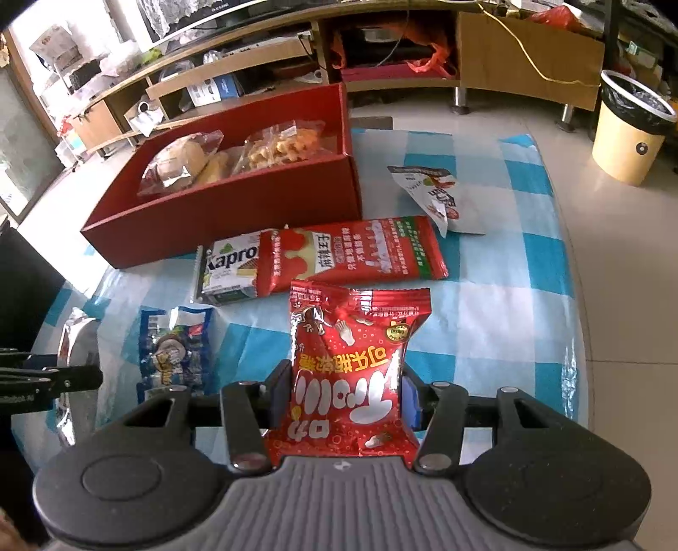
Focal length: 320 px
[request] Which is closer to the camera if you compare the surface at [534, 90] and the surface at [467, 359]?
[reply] Looking at the surface at [534, 90] and the surface at [467, 359], what sits nearer the lens is the surface at [467, 359].
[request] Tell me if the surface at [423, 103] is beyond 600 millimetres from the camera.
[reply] Yes.
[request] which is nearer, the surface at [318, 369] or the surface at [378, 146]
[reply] Of the surface at [318, 369] and the surface at [378, 146], the lower depth value goes to the surface at [318, 369].
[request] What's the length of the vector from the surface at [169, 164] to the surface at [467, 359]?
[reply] Taking depth into account, the surface at [169, 164] and the surface at [467, 359] are 337 millimetres apart.
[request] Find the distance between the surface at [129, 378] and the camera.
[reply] Looking through the camera, the surface at [129, 378] is about 219 millimetres away.
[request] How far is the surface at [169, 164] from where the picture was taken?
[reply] Measured from the camera, the surface at [169, 164] is 285 millimetres away.
